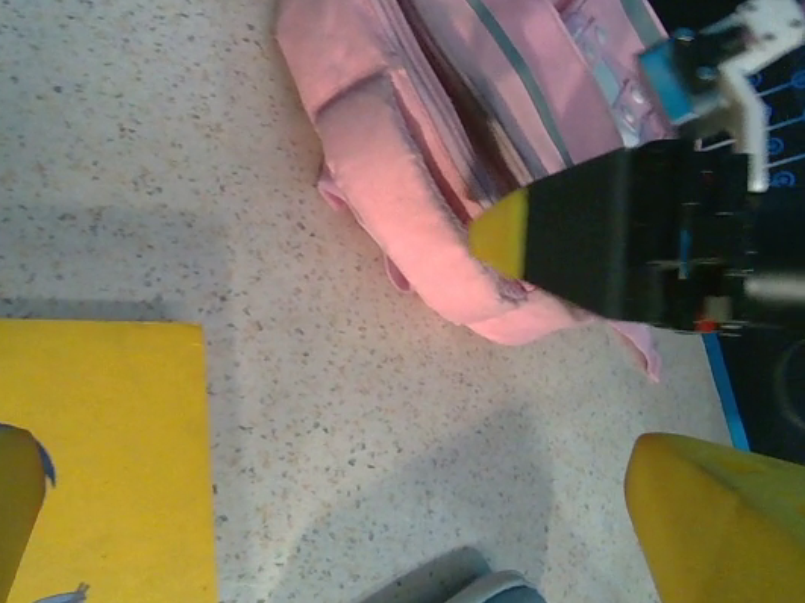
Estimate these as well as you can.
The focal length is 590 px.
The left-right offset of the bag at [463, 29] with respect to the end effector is 2.8 inches right.
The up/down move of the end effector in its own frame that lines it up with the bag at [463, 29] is 1.3 inches up.
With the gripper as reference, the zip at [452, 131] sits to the right.
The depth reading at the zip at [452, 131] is 10.8 inches.
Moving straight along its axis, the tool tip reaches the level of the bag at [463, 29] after 10.9 inches.
